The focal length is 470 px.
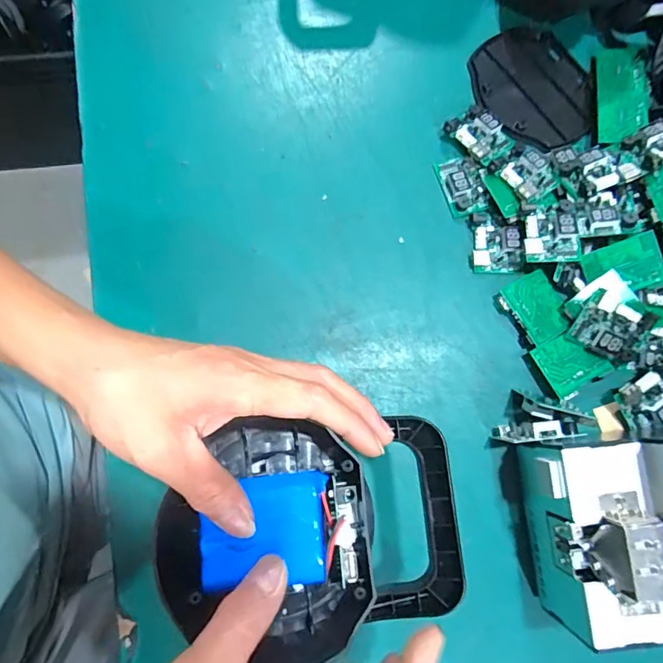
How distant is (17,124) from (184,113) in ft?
2.739

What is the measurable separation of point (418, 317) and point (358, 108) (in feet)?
0.705

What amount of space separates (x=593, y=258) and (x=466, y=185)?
125mm

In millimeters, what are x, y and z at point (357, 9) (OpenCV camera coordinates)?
(26, -325, 477)

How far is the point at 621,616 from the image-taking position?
0.966ft

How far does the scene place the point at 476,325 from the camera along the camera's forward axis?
408mm

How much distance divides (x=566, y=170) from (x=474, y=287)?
137mm

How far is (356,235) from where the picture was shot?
41.8cm

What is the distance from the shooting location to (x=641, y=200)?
411mm

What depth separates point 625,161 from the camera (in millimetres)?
409

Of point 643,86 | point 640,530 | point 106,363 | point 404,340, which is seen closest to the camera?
point 106,363

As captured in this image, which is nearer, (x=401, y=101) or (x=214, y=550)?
(x=214, y=550)

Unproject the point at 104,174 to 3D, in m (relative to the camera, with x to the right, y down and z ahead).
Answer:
(-0.203, -0.140, 0.422)

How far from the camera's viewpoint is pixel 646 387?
1.256ft

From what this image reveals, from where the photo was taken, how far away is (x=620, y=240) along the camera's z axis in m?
0.394

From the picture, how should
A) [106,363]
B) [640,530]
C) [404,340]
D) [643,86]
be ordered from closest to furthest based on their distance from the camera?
[106,363] < [640,530] < [404,340] < [643,86]

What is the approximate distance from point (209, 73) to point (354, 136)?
0.153 m

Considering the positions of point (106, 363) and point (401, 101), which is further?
point (401, 101)

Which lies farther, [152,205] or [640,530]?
[152,205]

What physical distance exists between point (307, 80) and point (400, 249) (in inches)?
7.54

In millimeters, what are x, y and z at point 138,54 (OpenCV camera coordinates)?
(-189, -272, 464)

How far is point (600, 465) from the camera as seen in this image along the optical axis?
1.017 feet

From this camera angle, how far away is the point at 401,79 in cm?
46.2
